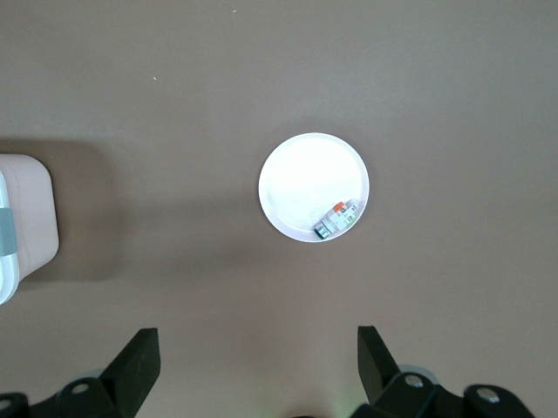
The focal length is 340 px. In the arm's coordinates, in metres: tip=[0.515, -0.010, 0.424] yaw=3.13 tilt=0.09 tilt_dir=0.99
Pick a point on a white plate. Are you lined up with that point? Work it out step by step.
White plate: at (315, 171)
Going straight down, the gripper lands at: (283, 198)
Gap right in the picture ≈ 0.053 m
Gap up in the picture ≈ 0.046 m
Picture right, in the arm's axes = (cos(yaw), sin(yaw)) = (cos(3.13), sin(3.13)) = (-1.000, 0.012)
Picture up, in the arm's axes = (-sin(yaw), cos(yaw)) = (-0.012, -1.000)
Move = gap right * picture right + gap up * picture up = 0.053 * (-1.000, 0.012) + 0.046 * (-0.012, -1.000) = (-0.054, -0.045) m
Target = tip + move = (0.515, -0.010) + (-0.054, -0.045) = (0.461, -0.055) m
Distance to move = sqrt((-0.054)^2 + (-0.045)^2) = 0.070 m
Lined up (within 0.02 m)? 0.070 >= 0.02, so no
